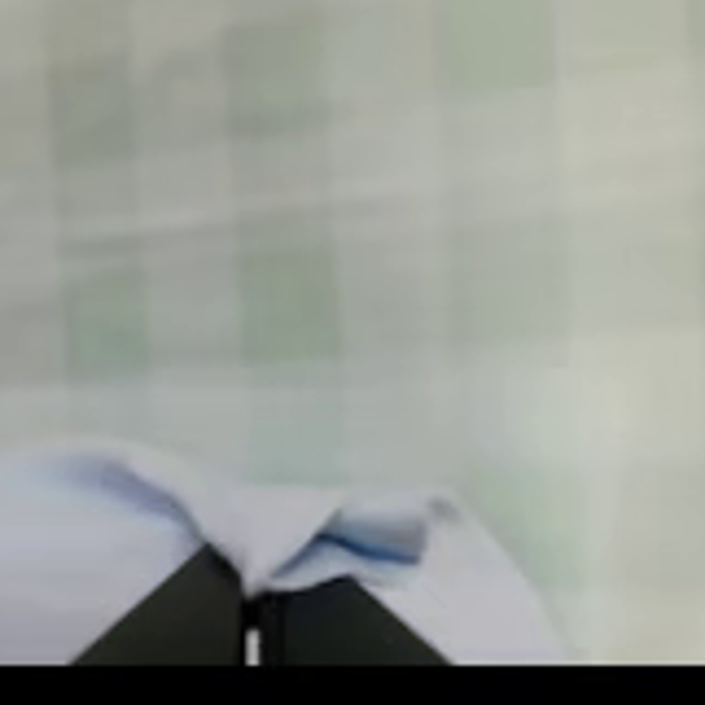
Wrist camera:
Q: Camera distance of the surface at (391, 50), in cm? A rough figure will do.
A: roughly 36 centimetres
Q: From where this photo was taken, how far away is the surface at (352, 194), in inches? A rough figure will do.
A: roughly 14 inches
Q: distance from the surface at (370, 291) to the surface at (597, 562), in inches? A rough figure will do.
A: roughly 5 inches
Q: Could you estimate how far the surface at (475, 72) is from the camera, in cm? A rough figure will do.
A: roughly 35 centimetres
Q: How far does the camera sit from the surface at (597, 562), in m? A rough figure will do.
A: roughly 0.34 metres
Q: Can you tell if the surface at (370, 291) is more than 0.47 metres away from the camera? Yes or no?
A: no
